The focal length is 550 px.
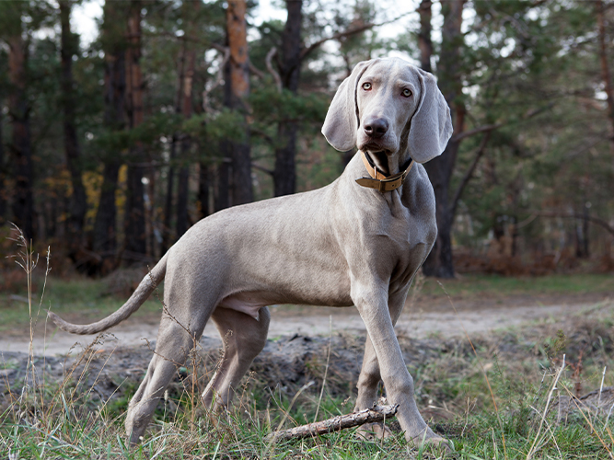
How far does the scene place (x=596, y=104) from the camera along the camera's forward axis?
73.2 ft

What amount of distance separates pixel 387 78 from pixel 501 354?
3984 millimetres

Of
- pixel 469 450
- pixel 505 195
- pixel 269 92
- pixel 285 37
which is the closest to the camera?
pixel 469 450

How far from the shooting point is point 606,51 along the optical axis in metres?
18.4

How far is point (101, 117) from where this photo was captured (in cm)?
1924

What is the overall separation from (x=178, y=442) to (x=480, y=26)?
13.3m

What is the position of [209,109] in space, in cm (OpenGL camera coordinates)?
(-188, 233, -1058)

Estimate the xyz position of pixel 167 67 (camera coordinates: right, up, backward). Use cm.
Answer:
(-307, 359, -1215)

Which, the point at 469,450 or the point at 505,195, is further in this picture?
the point at 505,195

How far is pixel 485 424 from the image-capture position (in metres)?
3.21

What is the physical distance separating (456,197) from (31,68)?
15.4 meters

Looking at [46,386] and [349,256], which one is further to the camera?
[46,386]

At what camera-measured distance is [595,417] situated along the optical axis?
10.0 ft

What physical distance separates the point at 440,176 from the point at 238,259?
1173 centimetres

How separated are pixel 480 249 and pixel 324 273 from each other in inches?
868

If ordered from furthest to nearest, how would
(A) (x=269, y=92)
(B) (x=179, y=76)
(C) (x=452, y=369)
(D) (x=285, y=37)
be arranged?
(B) (x=179, y=76)
(D) (x=285, y=37)
(A) (x=269, y=92)
(C) (x=452, y=369)

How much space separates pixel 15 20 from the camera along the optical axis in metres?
10.9

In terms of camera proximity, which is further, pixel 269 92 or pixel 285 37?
pixel 285 37

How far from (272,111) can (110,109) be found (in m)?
7.99

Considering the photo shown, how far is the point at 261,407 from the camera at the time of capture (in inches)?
172

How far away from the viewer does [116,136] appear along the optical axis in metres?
11.1

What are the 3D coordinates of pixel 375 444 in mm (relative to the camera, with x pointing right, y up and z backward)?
(333, -1052, -2698)

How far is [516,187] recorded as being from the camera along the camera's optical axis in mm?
30369
